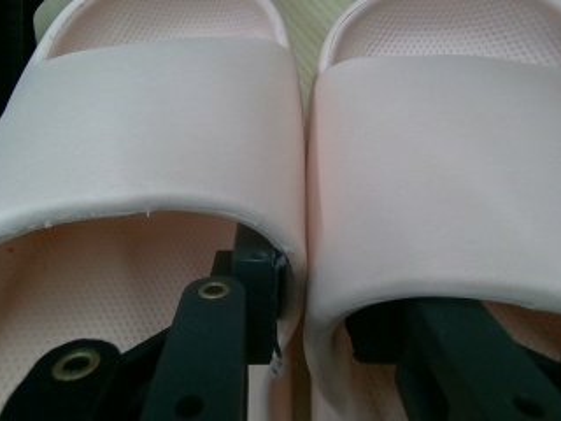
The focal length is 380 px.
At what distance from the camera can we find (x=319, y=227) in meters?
0.087

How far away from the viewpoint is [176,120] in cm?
8.8

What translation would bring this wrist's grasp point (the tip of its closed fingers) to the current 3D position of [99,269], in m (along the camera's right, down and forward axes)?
(-0.079, 0.017, 0.038)

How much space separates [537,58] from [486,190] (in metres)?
0.077

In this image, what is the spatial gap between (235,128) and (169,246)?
0.286 feet

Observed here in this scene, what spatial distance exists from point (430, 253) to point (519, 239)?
0.017 meters

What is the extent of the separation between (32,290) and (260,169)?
0.324 feet

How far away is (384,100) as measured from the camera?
97 millimetres

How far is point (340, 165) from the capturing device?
89 millimetres

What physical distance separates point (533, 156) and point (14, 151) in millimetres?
115

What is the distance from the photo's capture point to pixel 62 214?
0.246 feet

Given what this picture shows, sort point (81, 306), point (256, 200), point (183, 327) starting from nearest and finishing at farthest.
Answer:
point (183, 327)
point (256, 200)
point (81, 306)

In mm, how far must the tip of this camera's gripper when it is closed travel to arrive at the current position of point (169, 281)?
70

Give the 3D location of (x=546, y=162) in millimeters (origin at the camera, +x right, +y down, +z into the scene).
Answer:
(56, -10, 81)

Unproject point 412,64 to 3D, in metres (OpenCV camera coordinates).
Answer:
(0.038, -0.042, 0.110)

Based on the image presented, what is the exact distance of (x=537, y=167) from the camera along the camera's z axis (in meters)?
0.080

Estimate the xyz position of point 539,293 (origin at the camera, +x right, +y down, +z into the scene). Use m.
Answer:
(0.044, 0.014, 0.064)

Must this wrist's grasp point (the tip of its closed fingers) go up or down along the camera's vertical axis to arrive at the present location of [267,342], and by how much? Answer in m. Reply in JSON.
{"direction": "down", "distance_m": 0.021}

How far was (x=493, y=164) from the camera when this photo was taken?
3.17 inches

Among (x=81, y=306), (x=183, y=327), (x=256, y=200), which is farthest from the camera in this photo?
(x=81, y=306)

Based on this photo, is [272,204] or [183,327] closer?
[183,327]

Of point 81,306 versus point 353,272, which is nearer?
point 353,272

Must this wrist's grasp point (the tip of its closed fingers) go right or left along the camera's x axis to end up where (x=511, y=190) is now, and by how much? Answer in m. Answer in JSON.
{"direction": "right", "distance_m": 0.039}

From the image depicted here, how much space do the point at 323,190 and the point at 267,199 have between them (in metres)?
0.015

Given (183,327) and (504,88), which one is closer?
(183,327)

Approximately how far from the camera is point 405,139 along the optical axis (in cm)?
8.7

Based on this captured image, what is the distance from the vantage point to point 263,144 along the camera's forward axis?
9.1cm
